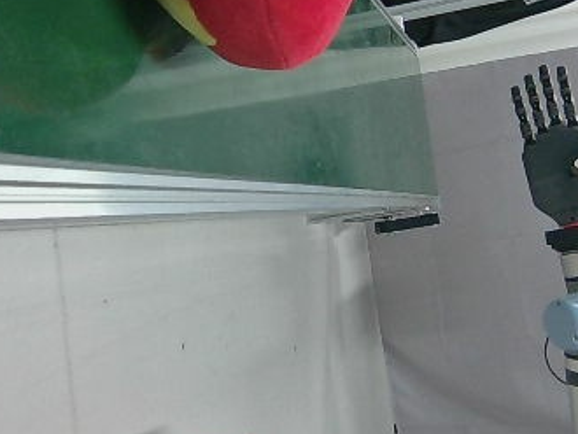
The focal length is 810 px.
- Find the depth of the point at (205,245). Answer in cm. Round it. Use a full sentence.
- The point at (205,245) lies at roughly 93 cm from the camera.
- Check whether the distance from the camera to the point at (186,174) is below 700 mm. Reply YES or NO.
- YES
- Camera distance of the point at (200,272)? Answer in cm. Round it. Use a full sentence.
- In this image, the depth of the point at (200,272) is roughly 91 cm.
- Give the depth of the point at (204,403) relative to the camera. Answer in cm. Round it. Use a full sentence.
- The range from the camera to the point at (204,403) is 87 cm.
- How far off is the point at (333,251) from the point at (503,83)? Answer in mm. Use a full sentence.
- The segment joining the point at (503,83) and the point at (333,251) has a length of 563 mm.
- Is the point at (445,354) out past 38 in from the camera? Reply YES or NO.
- YES
